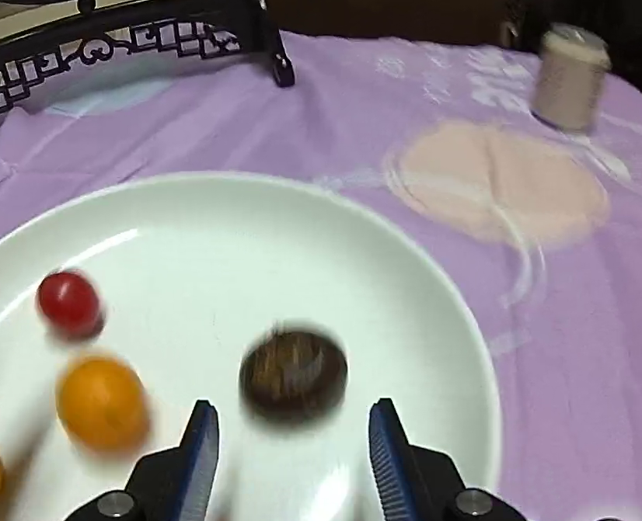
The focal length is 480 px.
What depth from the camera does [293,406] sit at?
162 mm

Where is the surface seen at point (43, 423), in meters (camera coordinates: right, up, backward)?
(-0.118, -0.068, -0.170)

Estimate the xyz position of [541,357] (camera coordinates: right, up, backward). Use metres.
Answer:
(0.103, -0.044, -0.203)

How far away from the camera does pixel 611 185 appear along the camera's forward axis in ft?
1.020

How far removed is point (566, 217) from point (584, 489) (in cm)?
18.0

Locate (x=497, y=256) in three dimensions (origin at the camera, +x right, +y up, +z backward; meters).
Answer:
(0.099, 0.003, -0.255)

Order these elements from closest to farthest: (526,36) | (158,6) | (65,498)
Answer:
(65,498)
(158,6)
(526,36)

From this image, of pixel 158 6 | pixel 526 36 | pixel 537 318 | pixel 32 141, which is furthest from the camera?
pixel 526 36

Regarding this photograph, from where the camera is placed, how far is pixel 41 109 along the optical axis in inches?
17.56

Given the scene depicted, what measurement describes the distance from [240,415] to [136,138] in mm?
282

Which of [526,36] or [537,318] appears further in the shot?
[526,36]

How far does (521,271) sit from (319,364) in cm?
13.9

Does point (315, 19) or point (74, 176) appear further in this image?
point (315, 19)

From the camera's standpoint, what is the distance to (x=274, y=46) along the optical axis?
0.448 metres

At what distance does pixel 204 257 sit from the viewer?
0.239 m

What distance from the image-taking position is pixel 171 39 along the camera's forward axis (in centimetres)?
45.3

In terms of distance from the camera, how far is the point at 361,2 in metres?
0.993

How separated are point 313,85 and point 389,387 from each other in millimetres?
341

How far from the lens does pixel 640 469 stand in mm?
155

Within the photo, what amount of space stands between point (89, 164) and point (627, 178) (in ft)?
1.393

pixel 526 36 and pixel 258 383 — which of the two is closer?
pixel 258 383

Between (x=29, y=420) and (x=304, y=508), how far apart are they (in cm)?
12.4

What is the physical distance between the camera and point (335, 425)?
0.175 m
